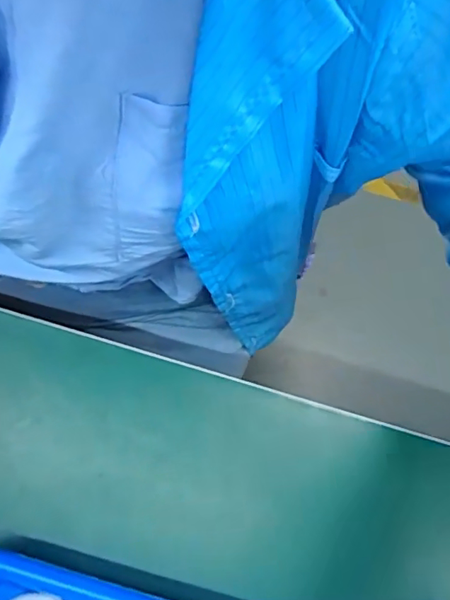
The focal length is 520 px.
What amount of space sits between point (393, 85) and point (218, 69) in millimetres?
66

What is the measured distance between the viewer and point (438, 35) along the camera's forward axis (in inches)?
6.84

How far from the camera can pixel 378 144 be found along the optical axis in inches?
9.00

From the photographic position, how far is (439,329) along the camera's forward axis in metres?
1.070

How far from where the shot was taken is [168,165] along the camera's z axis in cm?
22.1

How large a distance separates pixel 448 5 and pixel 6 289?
33.4cm

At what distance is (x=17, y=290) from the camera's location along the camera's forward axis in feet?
1.273

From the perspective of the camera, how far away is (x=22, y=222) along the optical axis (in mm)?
241

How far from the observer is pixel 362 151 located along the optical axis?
0.243 m

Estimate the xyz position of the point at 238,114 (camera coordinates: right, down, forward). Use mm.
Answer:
(4, -70, 197)

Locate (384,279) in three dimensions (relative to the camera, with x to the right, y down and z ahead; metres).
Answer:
(0.328, -0.047, 1.121)

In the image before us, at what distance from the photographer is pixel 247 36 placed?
0.563 feet

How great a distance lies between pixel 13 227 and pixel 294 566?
0.246 meters

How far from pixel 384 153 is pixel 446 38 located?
0.205 ft

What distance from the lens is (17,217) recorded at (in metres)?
0.236

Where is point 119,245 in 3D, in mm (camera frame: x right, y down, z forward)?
(-57, -30, 274)
